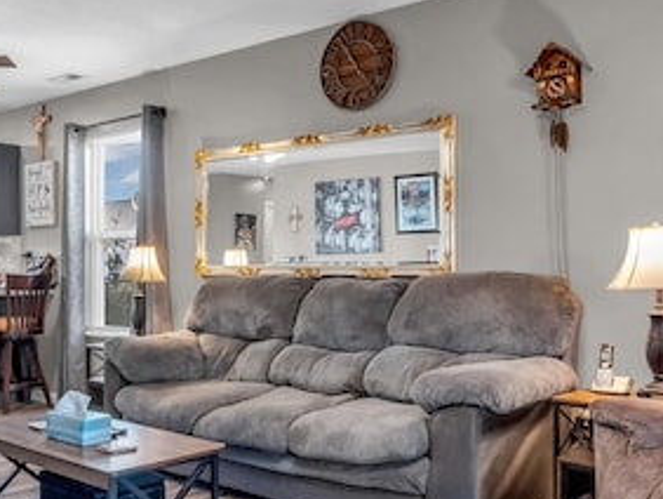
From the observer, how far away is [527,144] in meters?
3.86

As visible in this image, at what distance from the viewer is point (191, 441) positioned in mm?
2744

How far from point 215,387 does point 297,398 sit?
0.52m

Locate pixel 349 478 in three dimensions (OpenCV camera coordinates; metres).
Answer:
(0.06, 0.91, 3.05)

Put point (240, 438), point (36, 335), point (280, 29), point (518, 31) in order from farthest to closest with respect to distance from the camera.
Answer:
point (36, 335), point (280, 29), point (518, 31), point (240, 438)

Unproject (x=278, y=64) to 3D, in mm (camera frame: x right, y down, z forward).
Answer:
(-339, -1123, 4826)

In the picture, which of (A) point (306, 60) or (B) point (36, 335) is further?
(B) point (36, 335)

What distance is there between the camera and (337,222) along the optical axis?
14.8 feet

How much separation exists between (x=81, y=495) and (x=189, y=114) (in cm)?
318

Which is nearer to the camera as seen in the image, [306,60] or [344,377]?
[344,377]

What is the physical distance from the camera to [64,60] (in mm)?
5131

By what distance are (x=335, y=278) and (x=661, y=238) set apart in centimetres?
172

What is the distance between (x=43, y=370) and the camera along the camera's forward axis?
602 cm

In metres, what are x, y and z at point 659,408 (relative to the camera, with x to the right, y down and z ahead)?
(0.90, 0.45, 2.26)

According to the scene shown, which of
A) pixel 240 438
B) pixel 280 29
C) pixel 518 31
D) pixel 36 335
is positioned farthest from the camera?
pixel 36 335

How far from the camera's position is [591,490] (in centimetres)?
294

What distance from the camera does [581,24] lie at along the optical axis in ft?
12.2

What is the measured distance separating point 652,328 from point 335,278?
1.69m

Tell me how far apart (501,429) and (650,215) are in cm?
122

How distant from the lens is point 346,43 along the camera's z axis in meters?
4.46

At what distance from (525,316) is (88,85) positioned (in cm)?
392

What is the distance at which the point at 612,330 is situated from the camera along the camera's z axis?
362 cm

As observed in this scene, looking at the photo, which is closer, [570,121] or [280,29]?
[570,121]
